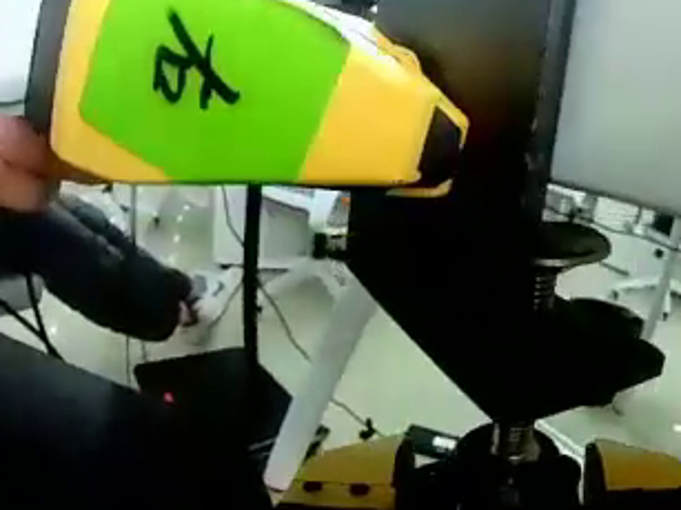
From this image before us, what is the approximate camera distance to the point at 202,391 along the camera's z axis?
3.473 ft

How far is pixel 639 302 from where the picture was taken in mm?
2267

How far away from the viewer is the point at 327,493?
8.6 centimetres

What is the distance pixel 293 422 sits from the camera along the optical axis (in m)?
0.818

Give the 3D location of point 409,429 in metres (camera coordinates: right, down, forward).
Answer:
(0.148, 0.433, 1.106)

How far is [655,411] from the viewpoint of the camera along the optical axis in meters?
1.173

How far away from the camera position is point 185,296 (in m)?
1.397

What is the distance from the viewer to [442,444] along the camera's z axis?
1.041 metres

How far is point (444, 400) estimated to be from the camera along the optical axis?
126.8cm

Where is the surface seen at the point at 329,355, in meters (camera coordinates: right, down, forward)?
(-0.024, 0.162, 0.757)

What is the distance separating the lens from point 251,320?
41.29 inches

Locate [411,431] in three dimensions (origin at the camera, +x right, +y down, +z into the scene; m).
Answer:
(0.150, 0.432, 1.088)
